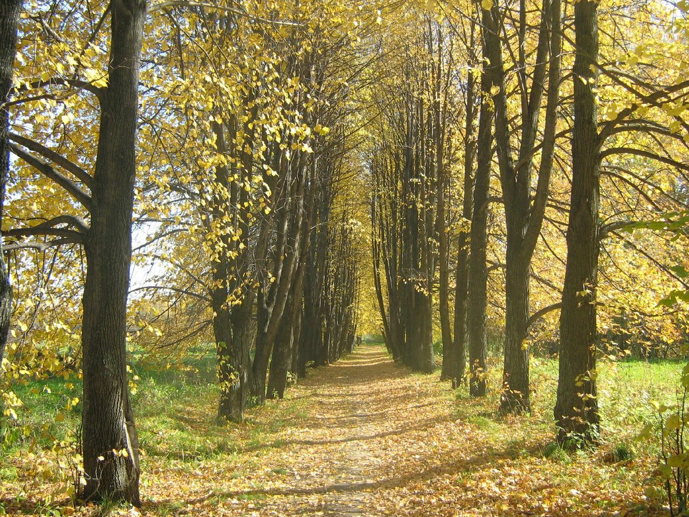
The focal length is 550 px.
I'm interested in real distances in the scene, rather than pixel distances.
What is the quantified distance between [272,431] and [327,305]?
18.6 metres

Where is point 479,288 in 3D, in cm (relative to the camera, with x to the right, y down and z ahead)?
(329, 73, 1356)

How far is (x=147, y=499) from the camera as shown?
666 cm

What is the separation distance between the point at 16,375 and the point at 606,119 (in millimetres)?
8731

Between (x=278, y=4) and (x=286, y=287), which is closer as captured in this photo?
(x=278, y=4)

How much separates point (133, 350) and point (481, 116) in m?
11.2

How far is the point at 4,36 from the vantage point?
4.32m

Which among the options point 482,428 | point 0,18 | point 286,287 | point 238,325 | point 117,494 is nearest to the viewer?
point 0,18

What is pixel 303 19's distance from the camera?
32.6 feet

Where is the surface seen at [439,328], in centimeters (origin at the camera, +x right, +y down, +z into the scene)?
(652, 479, 3798)

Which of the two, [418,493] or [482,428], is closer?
[418,493]

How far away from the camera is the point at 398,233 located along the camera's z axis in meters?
29.1

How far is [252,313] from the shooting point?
13.6 m

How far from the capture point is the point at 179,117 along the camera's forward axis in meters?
8.98

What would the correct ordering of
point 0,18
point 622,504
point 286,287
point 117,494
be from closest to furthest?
point 0,18
point 622,504
point 117,494
point 286,287

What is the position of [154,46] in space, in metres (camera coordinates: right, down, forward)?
(-3.22, -3.58, 9.29)

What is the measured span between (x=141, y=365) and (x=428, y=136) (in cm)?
1369

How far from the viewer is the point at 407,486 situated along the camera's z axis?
24.7 feet

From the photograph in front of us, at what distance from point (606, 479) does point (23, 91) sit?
700cm

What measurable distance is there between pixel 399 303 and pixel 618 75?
22.7m

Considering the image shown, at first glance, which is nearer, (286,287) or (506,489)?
(506,489)

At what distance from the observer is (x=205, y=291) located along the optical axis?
12.9 meters

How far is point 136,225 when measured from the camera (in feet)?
29.6
